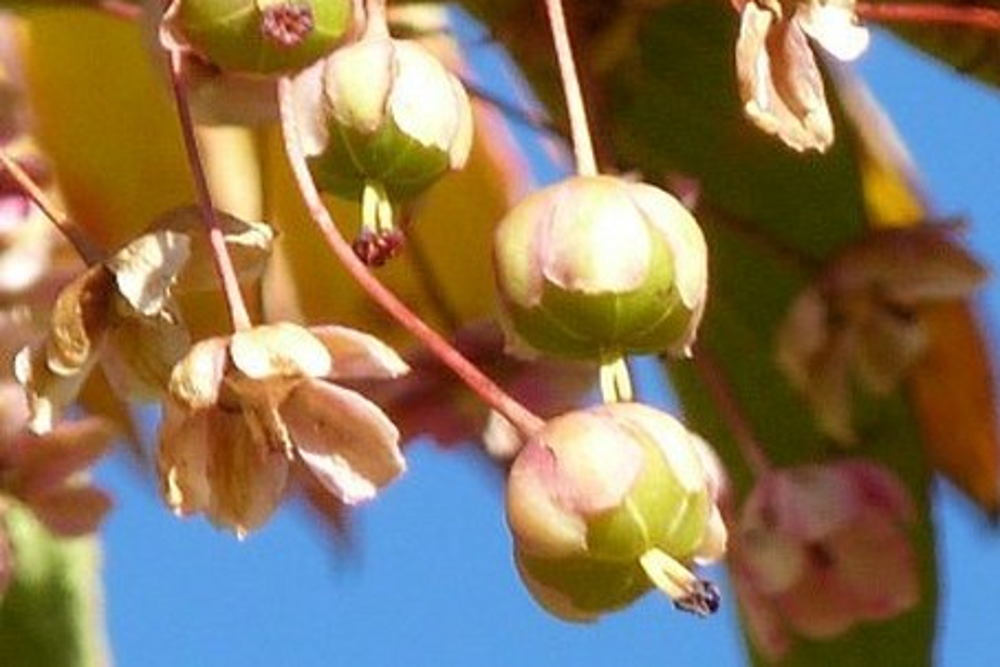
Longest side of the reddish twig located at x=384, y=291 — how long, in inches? about 0.5 in
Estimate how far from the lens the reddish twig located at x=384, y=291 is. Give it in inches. about 6.3 in
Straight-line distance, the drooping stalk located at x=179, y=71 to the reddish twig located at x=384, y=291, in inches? about 0.4 in
